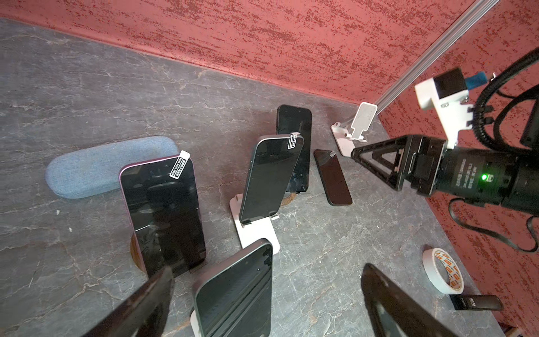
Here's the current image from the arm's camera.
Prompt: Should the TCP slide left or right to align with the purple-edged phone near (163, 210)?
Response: Pretty sure it's left.

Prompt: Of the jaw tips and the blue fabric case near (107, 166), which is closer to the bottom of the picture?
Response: The jaw tips are closer to the bottom edge than the blue fabric case near (107, 166).

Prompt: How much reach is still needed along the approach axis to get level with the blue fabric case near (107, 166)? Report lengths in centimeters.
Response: Approx. 19 cm.

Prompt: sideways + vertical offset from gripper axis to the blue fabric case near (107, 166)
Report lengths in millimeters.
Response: In the gripper's own frame, pointing the fingers straight at the blue fabric case near (107, 166) calls for a shift of 230 mm left and 35 mm down.

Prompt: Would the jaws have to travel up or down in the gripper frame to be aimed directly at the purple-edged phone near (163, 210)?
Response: To aim directly at the purple-edged phone near (163, 210), the end effector must shift, in its own frame, down.

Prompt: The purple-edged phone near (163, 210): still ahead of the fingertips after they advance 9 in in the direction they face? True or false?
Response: False

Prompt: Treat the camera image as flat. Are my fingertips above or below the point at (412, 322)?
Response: The fingertips appear above the point at (412, 322) in the camera image.

